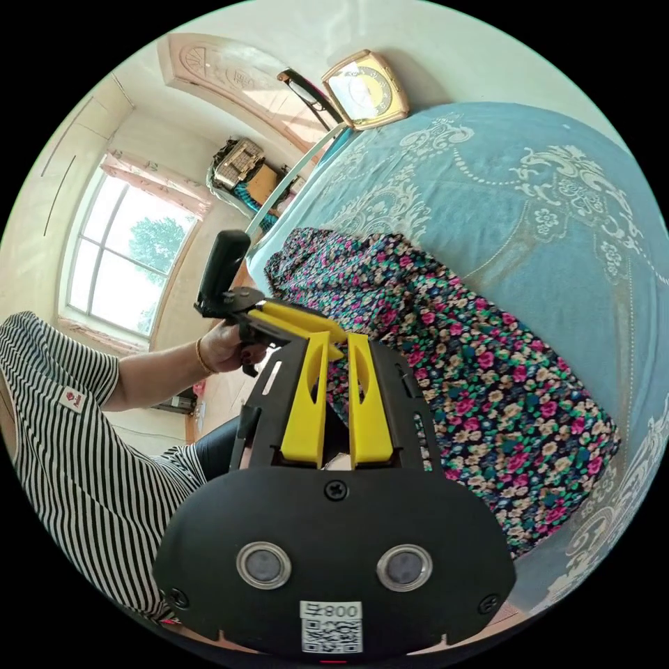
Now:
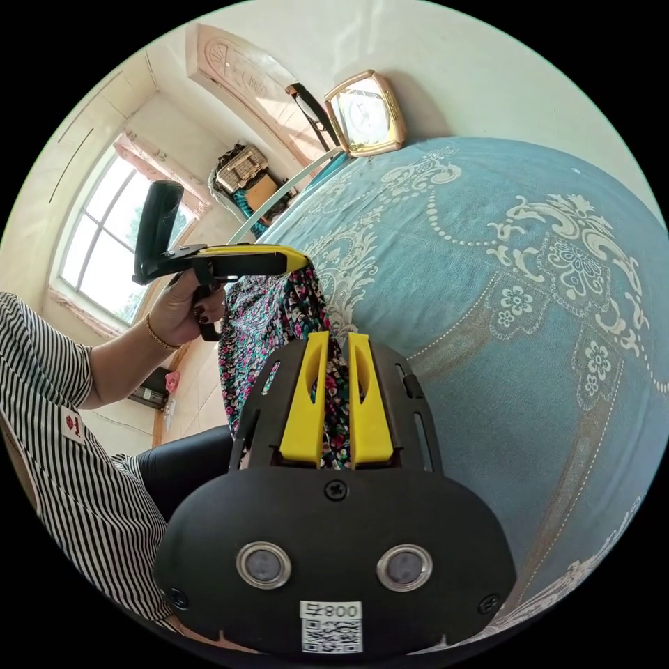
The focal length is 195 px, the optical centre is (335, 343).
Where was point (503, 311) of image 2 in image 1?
[539, 225]
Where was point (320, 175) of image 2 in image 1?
[329, 152]
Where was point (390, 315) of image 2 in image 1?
[456, 238]
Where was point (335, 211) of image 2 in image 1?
[363, 175]
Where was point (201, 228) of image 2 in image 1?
[206, 229]
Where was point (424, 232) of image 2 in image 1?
[460, 178]
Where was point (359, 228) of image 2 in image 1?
[396, 183]
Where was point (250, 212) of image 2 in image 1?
[255, 204]
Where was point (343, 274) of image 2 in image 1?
[397, 218]
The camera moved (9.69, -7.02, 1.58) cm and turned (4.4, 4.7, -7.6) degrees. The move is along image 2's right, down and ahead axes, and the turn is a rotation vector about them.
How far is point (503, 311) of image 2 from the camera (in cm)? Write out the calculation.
In image 1: (539, 225)
Lens distortion: too large to triangulate
Depth by eye ≈ 14.6 cm
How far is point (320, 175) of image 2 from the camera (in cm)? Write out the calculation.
In image 1: (329, 152)
Lens distortion: too large to triangulate
Depth by eye ≈ 68.1 cm
